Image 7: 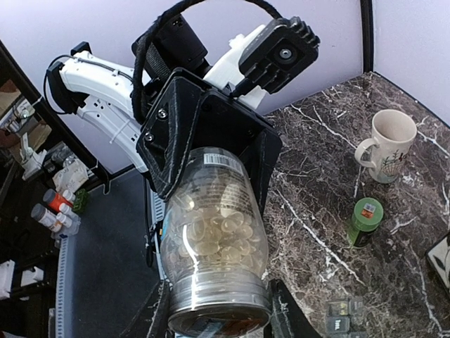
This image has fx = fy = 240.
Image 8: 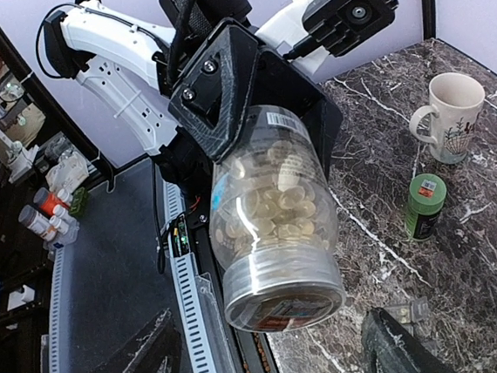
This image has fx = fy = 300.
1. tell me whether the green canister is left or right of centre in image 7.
right
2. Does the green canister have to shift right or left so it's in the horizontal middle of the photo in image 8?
left
